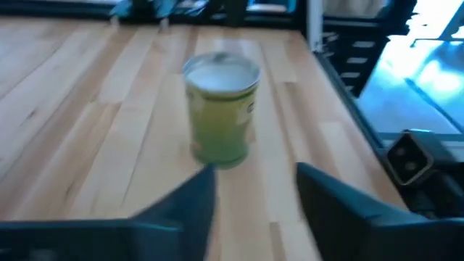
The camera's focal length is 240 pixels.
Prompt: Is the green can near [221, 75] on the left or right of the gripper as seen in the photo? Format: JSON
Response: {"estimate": "left"}

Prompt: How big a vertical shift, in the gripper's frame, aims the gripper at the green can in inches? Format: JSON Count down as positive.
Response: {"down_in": -1.3}

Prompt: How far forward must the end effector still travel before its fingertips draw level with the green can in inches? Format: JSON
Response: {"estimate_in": 4.4}

